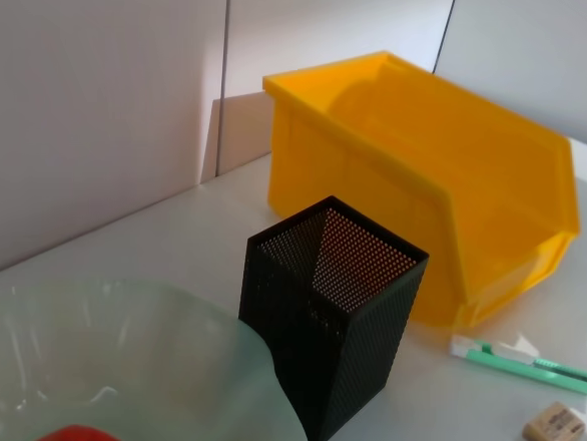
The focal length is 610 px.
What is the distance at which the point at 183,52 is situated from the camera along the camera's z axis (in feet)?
1.52

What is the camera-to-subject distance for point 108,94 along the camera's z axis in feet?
1.41

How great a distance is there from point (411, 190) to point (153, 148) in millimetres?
215

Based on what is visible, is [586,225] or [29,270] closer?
[29,270]

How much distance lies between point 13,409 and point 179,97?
0.841 feet

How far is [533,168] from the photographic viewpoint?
457 millimetres

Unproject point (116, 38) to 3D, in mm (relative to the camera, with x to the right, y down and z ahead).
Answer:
(-118, -122, 411)

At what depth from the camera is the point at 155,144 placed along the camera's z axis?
48.8 centimetres

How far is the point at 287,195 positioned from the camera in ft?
1.65

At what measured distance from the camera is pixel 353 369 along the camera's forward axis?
1.068 ft

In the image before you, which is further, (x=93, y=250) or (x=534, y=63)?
(x=534, y=63)

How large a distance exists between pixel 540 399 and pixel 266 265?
214 mm

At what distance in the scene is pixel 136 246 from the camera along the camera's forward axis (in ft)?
1.55

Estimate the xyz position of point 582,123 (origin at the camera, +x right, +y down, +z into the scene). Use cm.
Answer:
(34.8, -11.7, 74.3)

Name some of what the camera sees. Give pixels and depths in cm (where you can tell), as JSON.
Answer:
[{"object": "knife", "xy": [538, 368], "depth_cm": 41.0}, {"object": "plate", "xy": [178, 336], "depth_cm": 35.2}, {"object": "pen holder", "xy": [333, 316], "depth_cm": 29.5}, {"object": "yellow bin", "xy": [428, 165]}]

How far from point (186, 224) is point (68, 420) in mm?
200

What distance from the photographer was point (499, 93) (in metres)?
0.79

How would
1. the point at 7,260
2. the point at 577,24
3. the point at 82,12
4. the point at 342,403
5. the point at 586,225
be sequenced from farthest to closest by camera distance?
the point at 577,24, the point at 586,225, the point at 7,260, the point at 82,12, the point at 342,403
